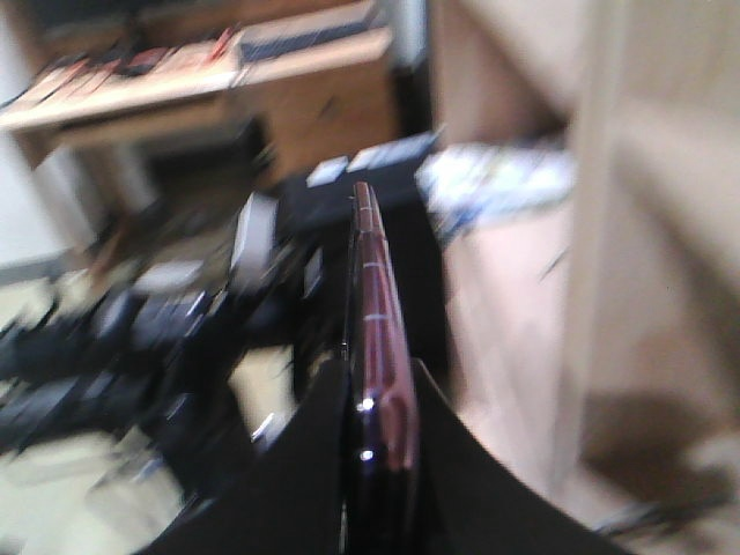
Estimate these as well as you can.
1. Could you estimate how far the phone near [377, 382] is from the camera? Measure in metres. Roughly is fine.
Approximately 0.09m.
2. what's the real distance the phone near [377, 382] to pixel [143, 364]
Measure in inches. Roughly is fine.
Just about 16in.
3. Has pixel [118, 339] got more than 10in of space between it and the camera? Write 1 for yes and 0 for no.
1
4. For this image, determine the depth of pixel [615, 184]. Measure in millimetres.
Roughly 343mm from the viewpoint.
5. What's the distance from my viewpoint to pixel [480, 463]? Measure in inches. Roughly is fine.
I'd say 3in.
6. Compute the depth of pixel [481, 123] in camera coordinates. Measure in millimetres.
The depth is 961mm.
